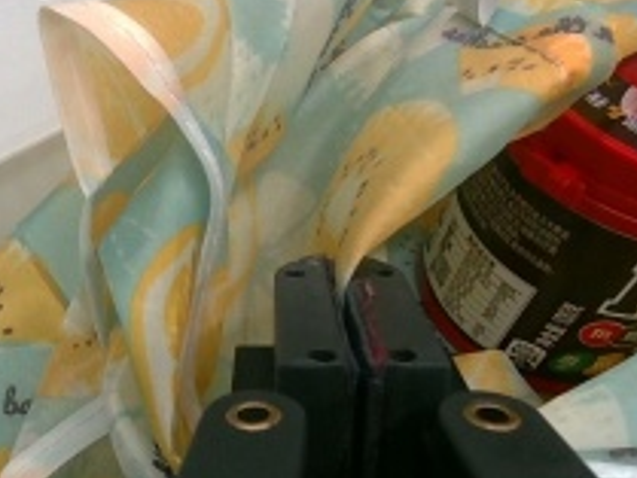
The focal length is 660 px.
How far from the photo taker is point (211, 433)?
0.216ft

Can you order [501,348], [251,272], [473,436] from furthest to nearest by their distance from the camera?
[501,348]
[251,272]
[473,436]

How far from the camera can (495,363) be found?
14.7 cm

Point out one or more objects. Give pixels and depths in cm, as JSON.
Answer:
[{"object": "red-lidded candy jar", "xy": [629, 196], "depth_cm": 12.2}]

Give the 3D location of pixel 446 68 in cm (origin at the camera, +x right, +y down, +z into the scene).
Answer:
(2.2, -2.9, 11.7)

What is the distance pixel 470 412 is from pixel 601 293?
0.261 feet

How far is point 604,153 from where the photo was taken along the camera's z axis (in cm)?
12.1

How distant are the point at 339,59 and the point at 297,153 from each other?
0.075ft

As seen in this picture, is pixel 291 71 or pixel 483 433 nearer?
pixel 483 433

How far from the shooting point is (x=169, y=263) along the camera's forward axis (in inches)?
3.81

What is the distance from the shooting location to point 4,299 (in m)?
0.13

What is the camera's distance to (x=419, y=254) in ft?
0.61

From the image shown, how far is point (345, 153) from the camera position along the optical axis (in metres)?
0.14

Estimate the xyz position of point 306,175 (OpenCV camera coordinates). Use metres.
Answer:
(-0.003, -0.013, 0.137)

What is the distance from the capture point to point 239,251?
11.7cm

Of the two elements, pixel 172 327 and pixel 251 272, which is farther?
pixel 251 272

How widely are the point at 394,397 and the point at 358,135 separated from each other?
0.233 feet

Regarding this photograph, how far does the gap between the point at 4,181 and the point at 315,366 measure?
0.332ft
